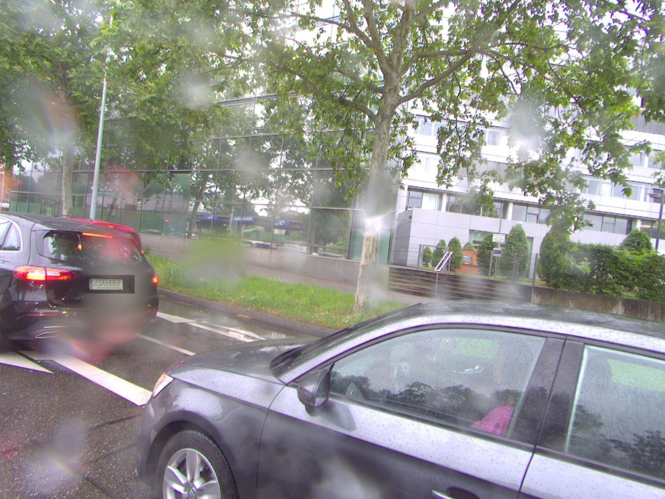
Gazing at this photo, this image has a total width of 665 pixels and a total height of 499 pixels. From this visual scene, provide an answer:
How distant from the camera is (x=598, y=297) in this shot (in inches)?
581

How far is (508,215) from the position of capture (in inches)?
1757

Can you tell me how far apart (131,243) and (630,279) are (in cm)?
1631

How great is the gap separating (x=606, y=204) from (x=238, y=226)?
41045 mm

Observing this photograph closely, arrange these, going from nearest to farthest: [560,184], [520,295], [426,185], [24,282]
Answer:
[24,282]
[560,184]
[520,295]
[426,185]

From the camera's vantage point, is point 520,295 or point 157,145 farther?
point 157,145

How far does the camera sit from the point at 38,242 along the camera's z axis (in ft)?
15.0

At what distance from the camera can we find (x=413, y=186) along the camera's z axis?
143ft

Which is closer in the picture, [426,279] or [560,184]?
[560,184]

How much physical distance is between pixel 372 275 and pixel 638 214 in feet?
158

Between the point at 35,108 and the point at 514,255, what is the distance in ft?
70.0

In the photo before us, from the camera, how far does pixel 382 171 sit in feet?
32.1

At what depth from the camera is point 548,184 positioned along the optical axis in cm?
936

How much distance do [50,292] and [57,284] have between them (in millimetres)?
111

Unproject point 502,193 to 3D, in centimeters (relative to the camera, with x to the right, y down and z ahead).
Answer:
(1842, -576, 4402)

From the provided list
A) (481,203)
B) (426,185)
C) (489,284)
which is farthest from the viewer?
(426,185)

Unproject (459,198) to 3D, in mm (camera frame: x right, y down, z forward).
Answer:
(14258, -5418, 45661)

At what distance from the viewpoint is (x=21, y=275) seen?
14.3ft

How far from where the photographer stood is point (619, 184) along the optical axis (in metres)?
8.03

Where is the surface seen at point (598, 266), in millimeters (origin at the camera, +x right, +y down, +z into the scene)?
(9850, 598, 14903)

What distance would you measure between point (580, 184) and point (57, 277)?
9.20m

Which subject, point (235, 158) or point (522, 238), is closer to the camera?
point (522, 238)

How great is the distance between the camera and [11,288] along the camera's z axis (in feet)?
14.0
